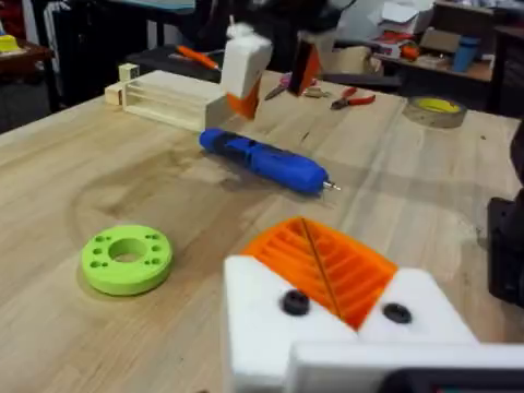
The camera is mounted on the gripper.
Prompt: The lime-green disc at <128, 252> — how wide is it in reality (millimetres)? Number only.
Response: 84

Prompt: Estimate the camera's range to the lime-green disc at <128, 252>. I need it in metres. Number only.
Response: 0.414

